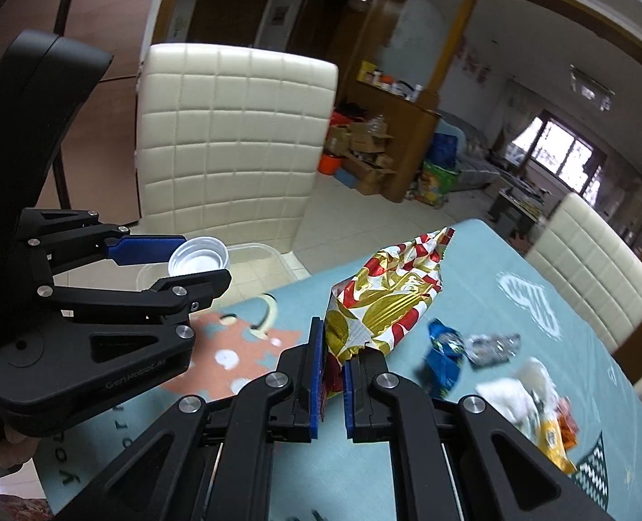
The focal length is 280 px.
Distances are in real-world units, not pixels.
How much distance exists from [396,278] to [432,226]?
230.8cm

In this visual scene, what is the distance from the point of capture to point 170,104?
35.6cm

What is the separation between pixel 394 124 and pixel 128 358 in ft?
7.89

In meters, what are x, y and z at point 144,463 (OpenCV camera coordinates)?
(-0.042, 0.047, 0.042)

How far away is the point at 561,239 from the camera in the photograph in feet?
1.62

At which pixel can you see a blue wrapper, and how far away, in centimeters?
[443, 355], 19.9 centimeters

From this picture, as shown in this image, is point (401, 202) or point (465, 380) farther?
point (401, 202)

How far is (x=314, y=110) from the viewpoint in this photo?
20.29 inches

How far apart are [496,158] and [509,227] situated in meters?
2.87

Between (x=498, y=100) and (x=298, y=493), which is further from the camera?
(x=498, y=100)

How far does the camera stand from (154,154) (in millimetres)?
389

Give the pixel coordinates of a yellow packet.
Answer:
(554, 441)

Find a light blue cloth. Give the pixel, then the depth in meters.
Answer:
(491, 296), 0.350 meters

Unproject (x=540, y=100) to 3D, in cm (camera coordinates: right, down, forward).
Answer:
(422.6, -314.0, 344.1)

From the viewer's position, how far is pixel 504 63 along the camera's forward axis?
3.23m

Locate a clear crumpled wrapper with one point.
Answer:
(491, 346)

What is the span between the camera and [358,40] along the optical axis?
1.91m

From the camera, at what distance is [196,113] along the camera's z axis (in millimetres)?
397

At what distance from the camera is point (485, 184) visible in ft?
12.13

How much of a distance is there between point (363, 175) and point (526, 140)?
4.47m

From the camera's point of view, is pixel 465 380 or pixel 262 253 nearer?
pixel 465 380
